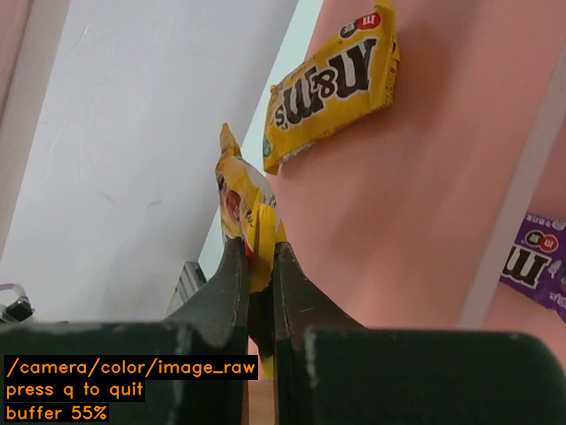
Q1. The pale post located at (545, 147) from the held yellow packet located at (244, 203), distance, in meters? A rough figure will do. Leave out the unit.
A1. 0.11

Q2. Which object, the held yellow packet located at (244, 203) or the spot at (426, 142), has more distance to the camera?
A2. spot at (426, 142)

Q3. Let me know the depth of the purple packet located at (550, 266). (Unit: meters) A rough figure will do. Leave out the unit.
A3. 0.27

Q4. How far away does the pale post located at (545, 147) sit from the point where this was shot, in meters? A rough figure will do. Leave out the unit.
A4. 0.15

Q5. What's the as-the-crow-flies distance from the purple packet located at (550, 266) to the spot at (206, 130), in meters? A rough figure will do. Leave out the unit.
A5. 0.68

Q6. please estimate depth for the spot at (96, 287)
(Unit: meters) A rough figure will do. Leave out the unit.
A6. 0.88

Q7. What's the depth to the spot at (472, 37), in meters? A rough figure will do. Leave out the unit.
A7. 0.17

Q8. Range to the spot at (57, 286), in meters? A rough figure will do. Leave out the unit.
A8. 0.84

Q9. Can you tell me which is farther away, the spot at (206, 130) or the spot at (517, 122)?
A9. spot at (206, 130)

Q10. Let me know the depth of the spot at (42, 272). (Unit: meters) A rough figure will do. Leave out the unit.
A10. 0.81

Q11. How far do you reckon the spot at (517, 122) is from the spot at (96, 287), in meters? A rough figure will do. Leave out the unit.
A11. 0.90

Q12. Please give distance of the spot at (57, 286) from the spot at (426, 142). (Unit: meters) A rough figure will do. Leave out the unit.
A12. 0.87

